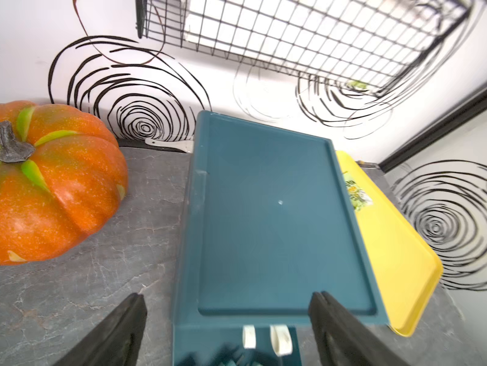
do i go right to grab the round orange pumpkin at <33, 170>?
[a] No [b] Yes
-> a
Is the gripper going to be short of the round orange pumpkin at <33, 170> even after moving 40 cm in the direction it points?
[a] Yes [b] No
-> b
